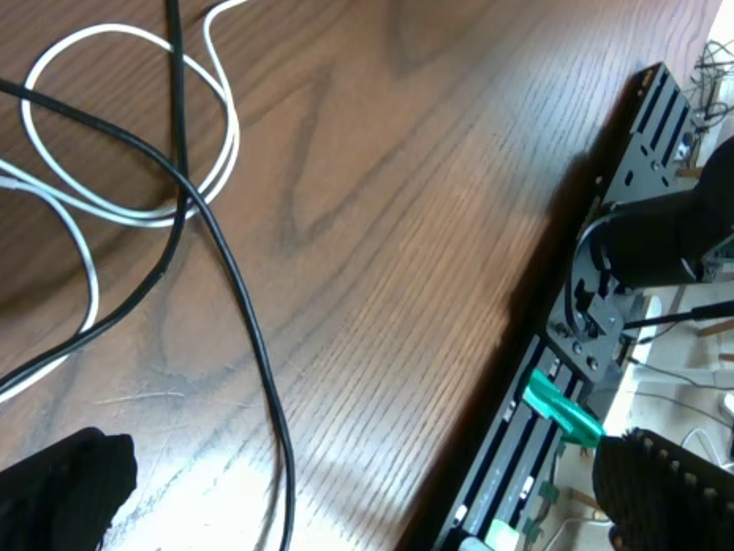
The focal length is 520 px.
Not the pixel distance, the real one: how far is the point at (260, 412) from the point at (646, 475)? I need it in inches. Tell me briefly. Straight line: 8.0 in.
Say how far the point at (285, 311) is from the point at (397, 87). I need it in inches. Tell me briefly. It's about 6.3 in.
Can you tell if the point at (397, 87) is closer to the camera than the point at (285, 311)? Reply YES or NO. NO.
